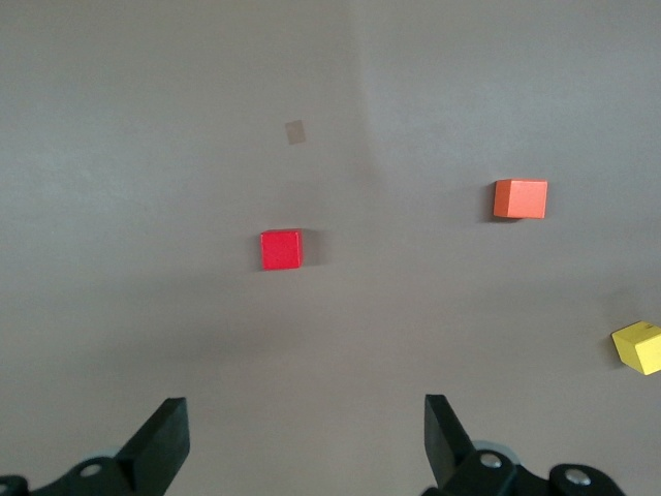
### Specify the displacement of the fingertips to the red block at 281,245, resolved along the gripper's left-right, up-down and forward-back axes.
Roughly 5.8 centimetres to the left, 4.1 centimetres up and 35.8 centimetres forward.

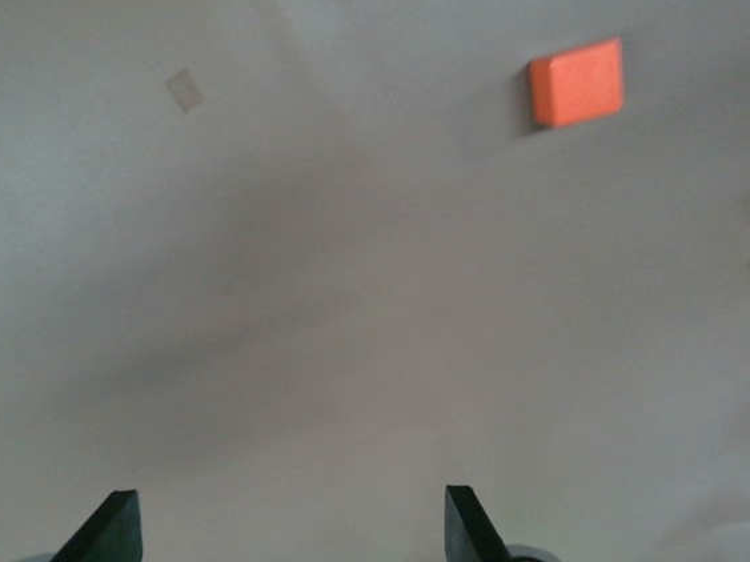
### Specify the displacement of the fingertips to the block at 577,83, resolved along the gripper's left-right, up-down and forward-back axes.
Roughly 19.2 centimetres to the right, 20.3 centimetres up and 22.9 centimetres forward.

